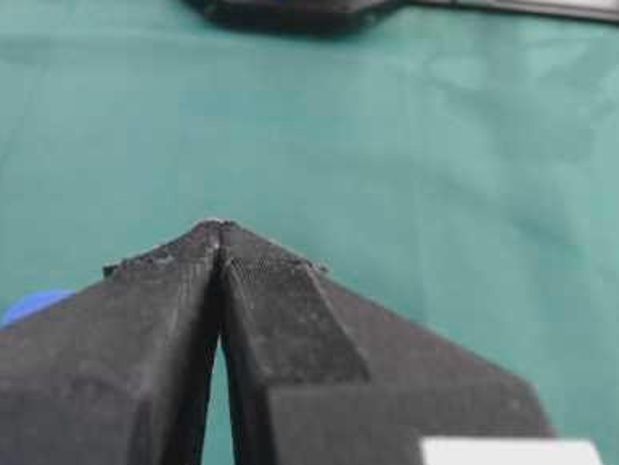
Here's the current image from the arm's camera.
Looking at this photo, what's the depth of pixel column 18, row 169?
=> About 23.6 in
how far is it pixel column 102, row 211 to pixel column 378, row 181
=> About 6.8 in
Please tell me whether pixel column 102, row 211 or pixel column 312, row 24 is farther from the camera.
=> Pixel column 312, row 24
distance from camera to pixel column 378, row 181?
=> About 25.1 in
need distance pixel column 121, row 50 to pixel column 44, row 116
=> About 4.1 in
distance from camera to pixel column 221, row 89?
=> About 27.5 in
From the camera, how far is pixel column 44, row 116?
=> About 25.4 in
